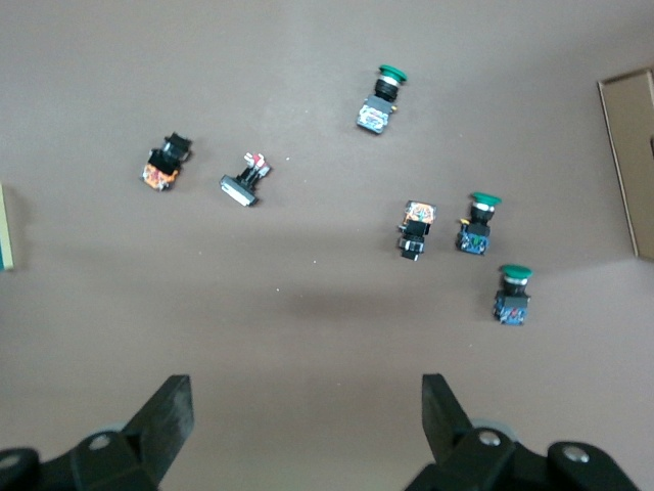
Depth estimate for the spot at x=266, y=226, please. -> 55.0 cm
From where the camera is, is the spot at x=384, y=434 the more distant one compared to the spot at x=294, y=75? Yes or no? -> yes
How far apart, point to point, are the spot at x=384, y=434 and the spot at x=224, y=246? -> 37.4 cm
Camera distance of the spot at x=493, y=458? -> 9.7 cm
